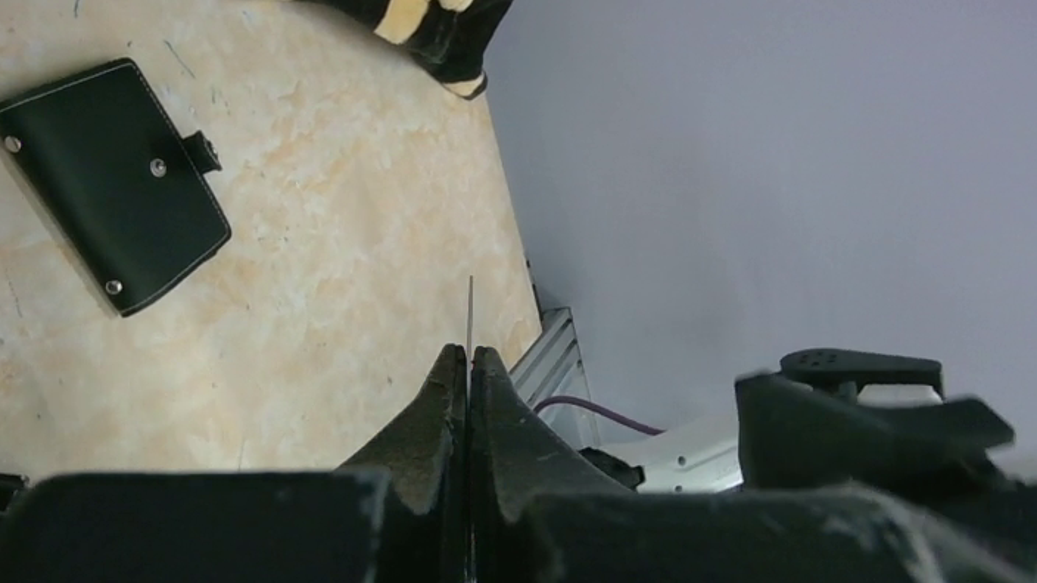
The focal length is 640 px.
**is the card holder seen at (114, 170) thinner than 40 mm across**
no

